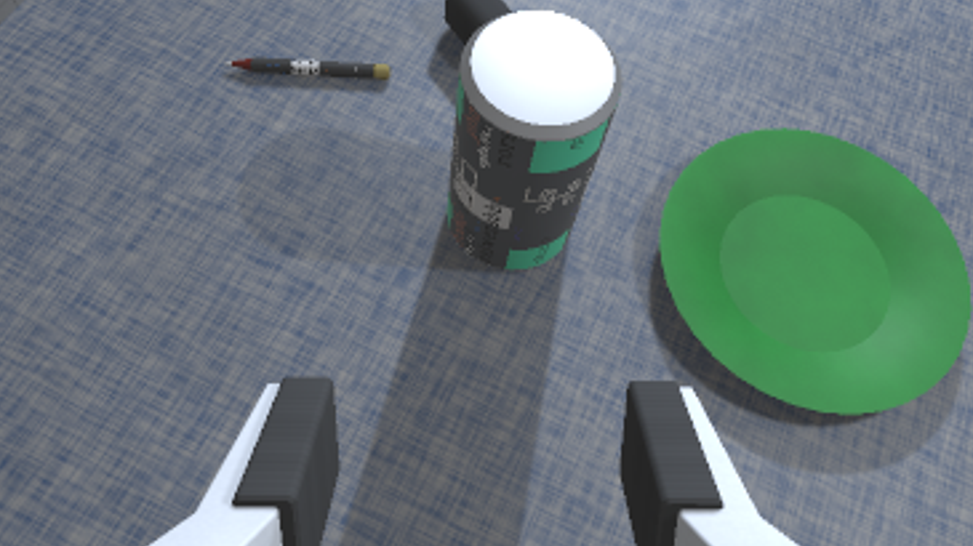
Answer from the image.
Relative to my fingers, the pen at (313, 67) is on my left.
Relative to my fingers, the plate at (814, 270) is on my right.
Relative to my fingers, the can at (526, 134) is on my right.
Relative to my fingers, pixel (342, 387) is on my left.
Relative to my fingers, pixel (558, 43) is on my right.
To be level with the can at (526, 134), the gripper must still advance 8 inches.
